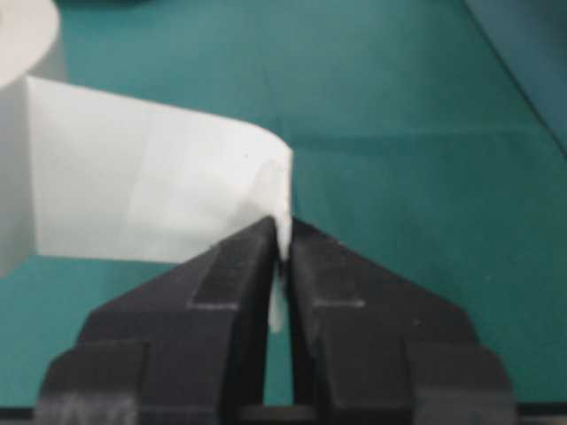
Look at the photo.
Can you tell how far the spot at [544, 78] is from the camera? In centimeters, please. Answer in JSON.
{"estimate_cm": 45}

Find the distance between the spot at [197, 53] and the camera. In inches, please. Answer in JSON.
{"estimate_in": 18}

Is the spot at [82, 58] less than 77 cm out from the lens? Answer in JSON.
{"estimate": true}

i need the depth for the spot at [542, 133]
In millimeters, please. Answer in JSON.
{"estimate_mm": 454}

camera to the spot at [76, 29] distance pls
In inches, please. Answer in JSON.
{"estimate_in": 18}

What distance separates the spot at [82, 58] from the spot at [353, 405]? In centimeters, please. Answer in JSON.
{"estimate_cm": 43}

